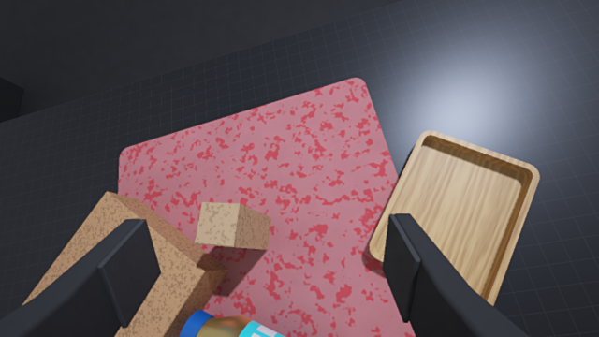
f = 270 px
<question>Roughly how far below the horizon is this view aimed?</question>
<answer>About 68 degrees.</answer>
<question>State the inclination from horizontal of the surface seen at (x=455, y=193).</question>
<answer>About 0 degrees.</answer>
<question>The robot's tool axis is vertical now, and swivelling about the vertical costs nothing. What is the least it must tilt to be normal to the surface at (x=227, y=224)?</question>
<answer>About 0 degrees.</answer>
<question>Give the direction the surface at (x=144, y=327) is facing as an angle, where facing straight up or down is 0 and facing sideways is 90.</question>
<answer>About 0 degrees.</answer>
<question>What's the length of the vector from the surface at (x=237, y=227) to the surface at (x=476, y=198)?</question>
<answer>About 20.0 cm.</answer>
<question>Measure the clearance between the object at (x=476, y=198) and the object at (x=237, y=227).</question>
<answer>About 9.4 cm.</answer>
